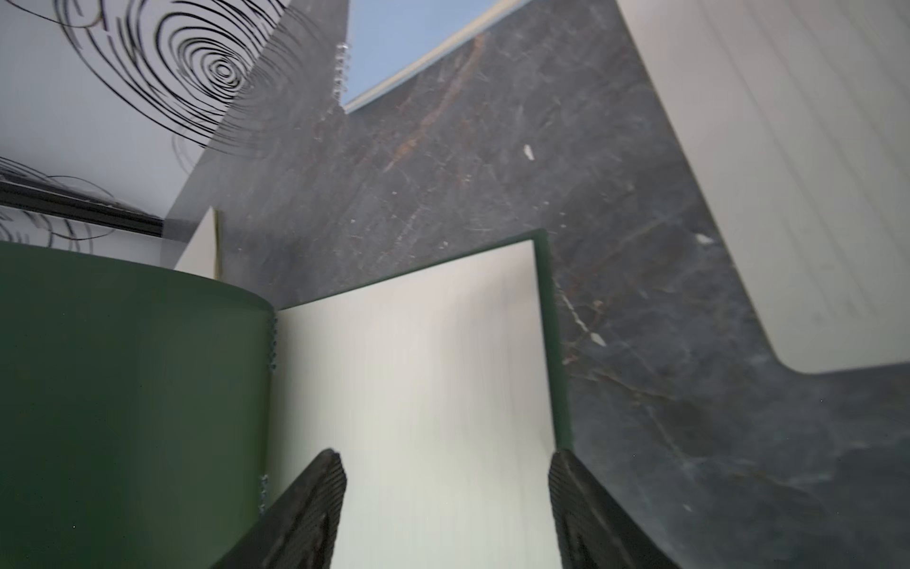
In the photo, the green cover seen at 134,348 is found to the left of the gripper.
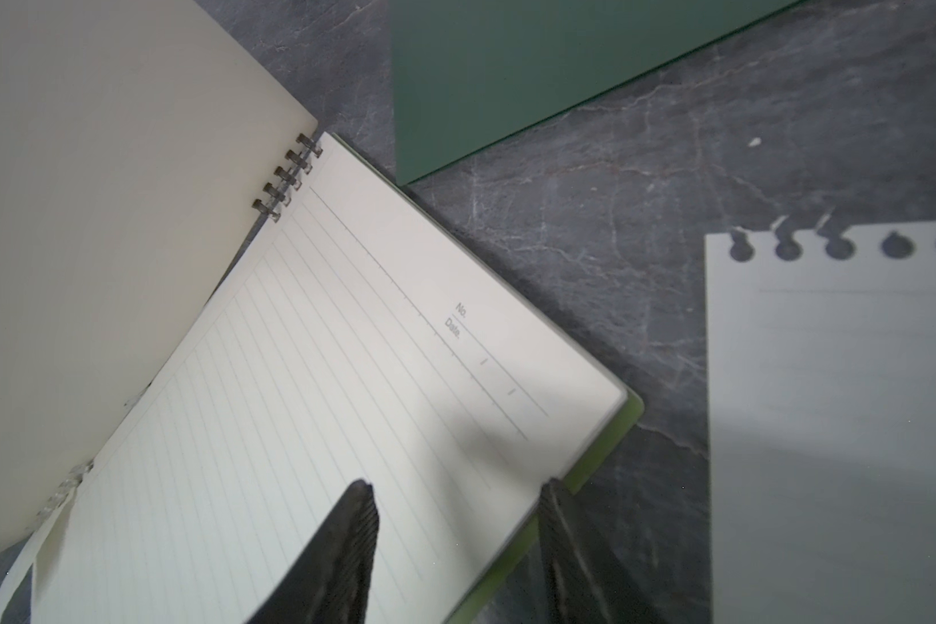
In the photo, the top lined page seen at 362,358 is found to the left of the gripper.
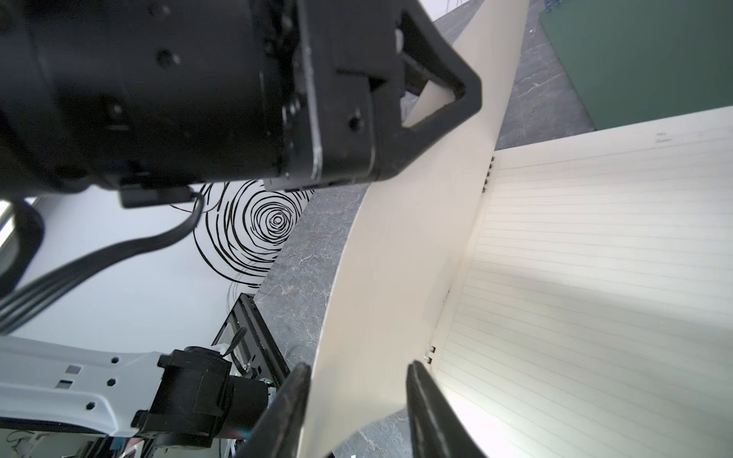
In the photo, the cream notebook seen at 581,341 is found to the right of the gripper.
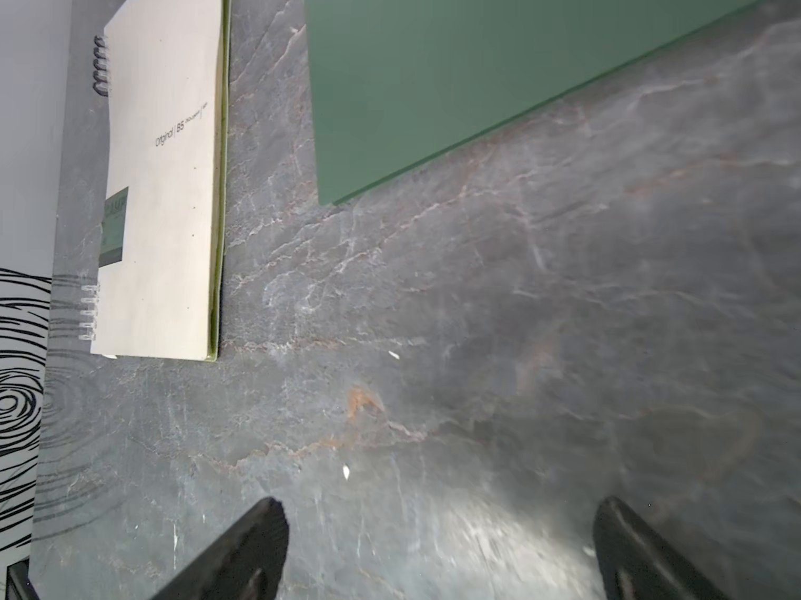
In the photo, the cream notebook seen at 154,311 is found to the left of the gripper.
